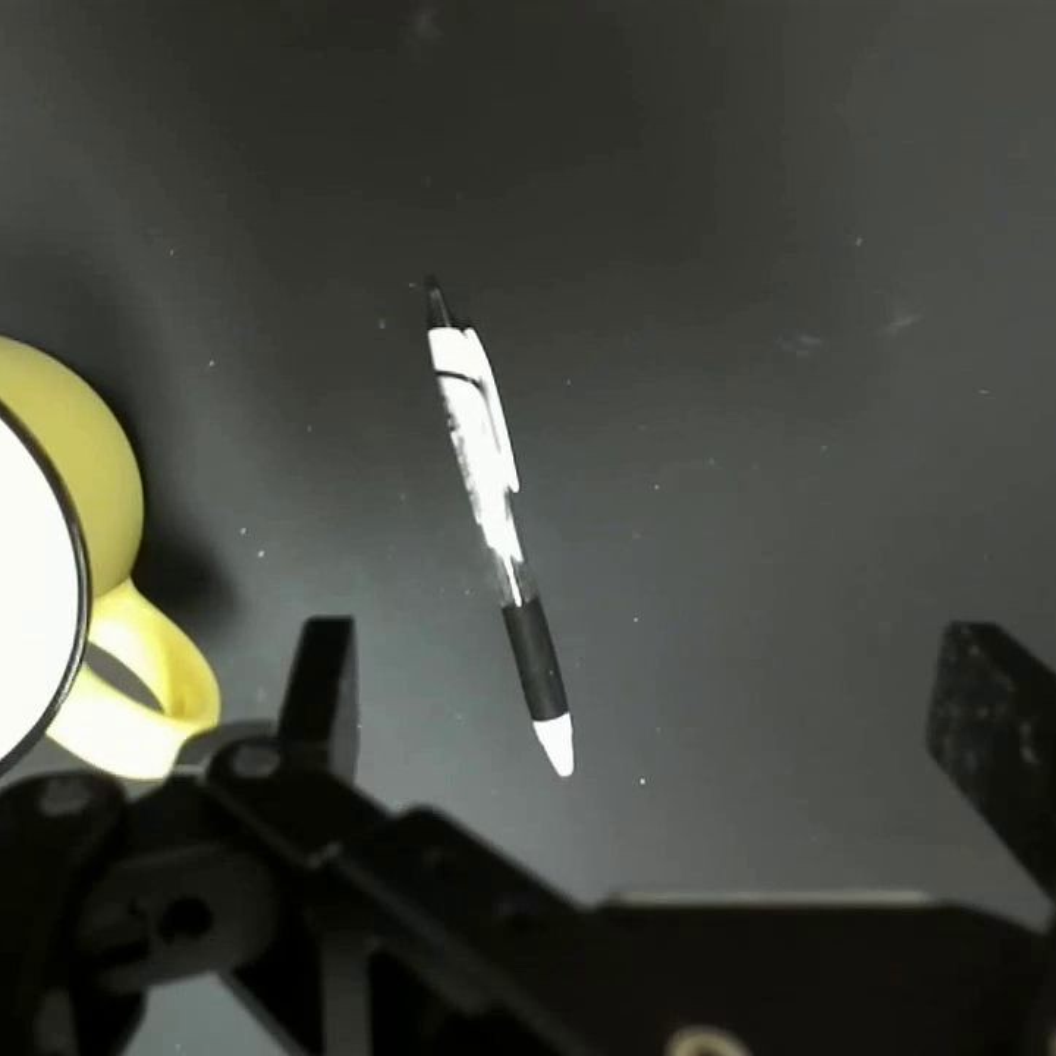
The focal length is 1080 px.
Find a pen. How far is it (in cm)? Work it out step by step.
Location: (461, 364)
Edge pixels: (442, 292), (568, 774)
Size in the image = sqrt((568 - 442)^2 + (774 - 292)^2) = 498 px
Physical size: about 14.2 cm
Distance from the camera = focal length * physical size / size in the image = 1080 * 14.2 / 498 = 30.8 cm
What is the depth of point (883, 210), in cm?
28.7
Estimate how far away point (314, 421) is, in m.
0.285
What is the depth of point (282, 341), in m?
0.280
